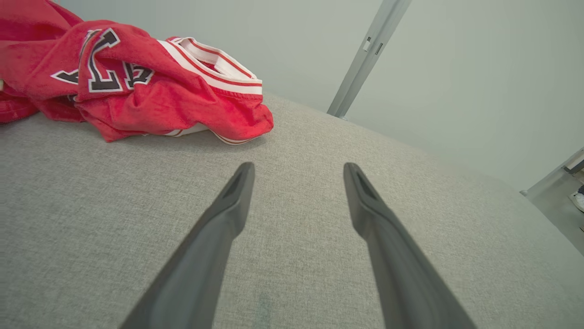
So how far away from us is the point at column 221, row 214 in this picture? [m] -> around 0.076 m
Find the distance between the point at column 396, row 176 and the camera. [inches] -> around 13.5 in
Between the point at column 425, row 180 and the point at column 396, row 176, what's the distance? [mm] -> around 70 mm
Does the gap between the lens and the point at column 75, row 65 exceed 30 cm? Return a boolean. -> false
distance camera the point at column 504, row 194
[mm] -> around 485 mm
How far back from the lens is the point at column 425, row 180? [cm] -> around 37.2 cm
